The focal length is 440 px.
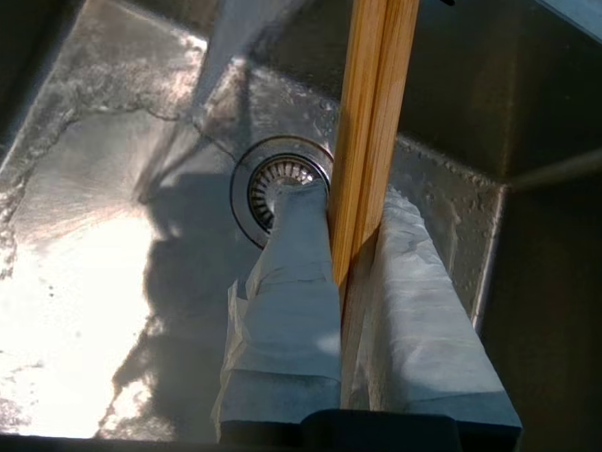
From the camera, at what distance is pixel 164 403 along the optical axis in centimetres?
38.0

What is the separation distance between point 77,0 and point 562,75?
0.42m

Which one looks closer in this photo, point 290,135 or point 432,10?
point 432,10

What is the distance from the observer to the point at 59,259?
1.223 ft

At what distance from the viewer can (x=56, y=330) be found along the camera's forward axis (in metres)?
0.36

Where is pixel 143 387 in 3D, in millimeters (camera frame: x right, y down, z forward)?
(-134, 138, 377)

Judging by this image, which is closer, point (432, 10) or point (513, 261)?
point (432, 10)

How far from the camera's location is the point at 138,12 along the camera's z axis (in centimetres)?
42.0

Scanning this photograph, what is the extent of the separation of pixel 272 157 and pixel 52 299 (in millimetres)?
234

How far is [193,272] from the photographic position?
405 mm

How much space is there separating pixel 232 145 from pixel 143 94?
9.4cm

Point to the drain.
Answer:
(274, 183)

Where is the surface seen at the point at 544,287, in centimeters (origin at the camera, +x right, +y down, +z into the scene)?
(23.9, 6.0, 43.1)

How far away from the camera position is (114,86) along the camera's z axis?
1.330ft

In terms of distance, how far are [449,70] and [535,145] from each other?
132 millimetres

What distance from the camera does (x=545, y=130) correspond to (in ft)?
1.34

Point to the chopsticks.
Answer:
[374, 79]

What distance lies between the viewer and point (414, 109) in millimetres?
449
